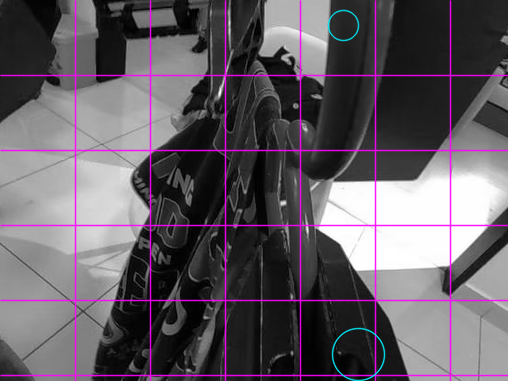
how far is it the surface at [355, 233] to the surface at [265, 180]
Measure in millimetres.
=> About 1241 mm.
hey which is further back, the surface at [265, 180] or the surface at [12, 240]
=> The surface at [12, 240].
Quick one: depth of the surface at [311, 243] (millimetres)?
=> About 80 mm.
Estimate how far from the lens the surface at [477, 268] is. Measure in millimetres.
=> About 1144 mm.
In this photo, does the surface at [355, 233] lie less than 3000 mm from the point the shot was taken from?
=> Yep.
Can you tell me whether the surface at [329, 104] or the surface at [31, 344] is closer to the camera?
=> The surface at [329, 104].
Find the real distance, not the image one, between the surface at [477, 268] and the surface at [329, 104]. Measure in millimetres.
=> About 1314 mm.
